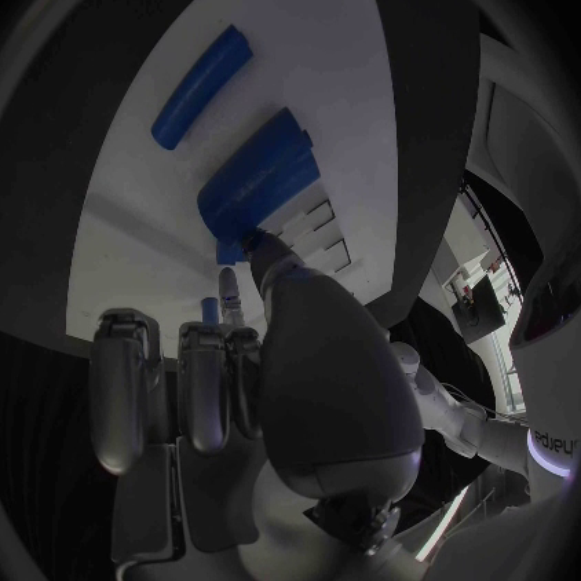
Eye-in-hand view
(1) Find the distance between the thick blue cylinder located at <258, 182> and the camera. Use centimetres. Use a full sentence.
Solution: Measured from the camera, the thick blue cylinder located at <258, 182> is 8.1 centimetres away.
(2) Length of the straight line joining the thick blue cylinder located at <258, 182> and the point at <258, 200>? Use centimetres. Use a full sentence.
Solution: The segment joining the thick blue cylinder located at <258, 182> and the point at <258, 200> has a length of 0.8 centimetres.
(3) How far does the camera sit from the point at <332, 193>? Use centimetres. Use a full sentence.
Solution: The range from the camera to the point at <332, 193> is 13.3 centimetres.
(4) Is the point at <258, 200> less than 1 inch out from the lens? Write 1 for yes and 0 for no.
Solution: 0
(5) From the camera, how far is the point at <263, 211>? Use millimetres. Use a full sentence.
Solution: The range from the camera to the point at <263, 211> is 92 millimetres.
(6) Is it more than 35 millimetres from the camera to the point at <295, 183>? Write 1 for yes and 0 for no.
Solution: 1
